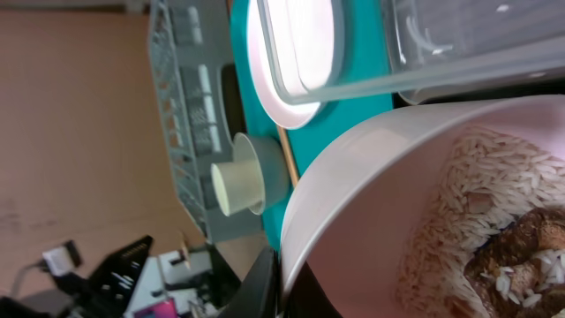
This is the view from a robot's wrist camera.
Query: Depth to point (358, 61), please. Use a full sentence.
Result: Point (358, 61) sits 24.7 centimeters from the camera.
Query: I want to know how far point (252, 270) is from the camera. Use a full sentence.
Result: The depth of point (252, 270) is 7.5 centimeters.
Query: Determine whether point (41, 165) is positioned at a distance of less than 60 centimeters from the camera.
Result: no
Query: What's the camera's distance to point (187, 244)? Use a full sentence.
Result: Relative to the camera, point (187, 244) sits at a depth of 109.1 centimeters.
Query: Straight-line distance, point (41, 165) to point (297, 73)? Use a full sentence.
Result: In the real scene, point (41, 165) and point (297, 73) are separated by 96.0 centimeters, point to point.
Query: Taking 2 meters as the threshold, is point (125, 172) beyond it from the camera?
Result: no
